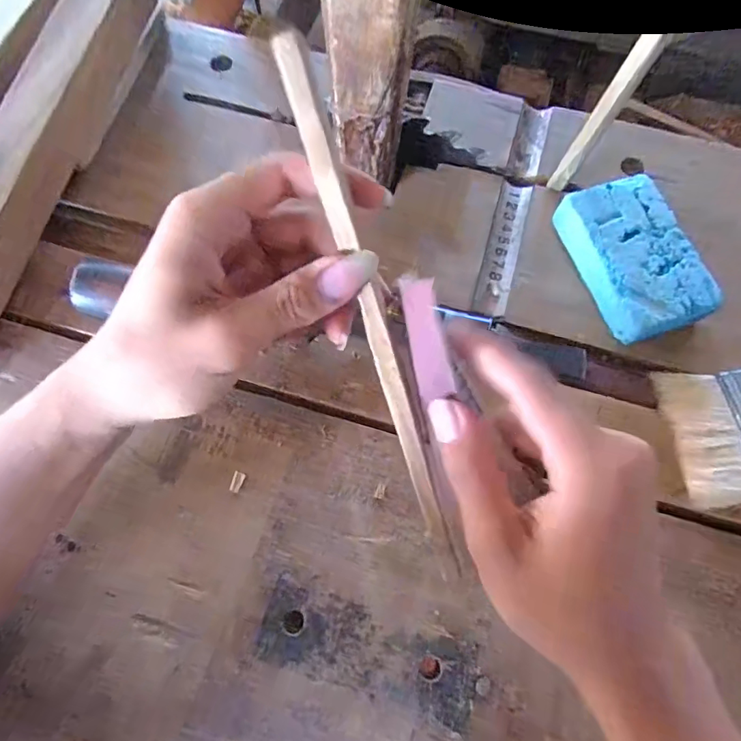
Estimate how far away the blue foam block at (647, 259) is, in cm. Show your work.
Opposite edges: (597, 184), (675, 330)
Actual span ≈ 10.4 cm
Apparent span = √((675 - 597)² + (330 - 184)²) = 166 px
Focal length ≈ 500 px
Depth = focal length × actual span / apparent span = 500 × 10.4 / 166 = 31.3 cm
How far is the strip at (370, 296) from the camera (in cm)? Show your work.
Opposite edges: (283, 28), (444, 531)
Actual span ≈ 21.8 cm
Apparent span = √((444 - 283)² + (531 - 28)²) = 528 px
Depth = focal length × actual span / apparent span = 500 × 21.8 / 528 = 20.6 cm
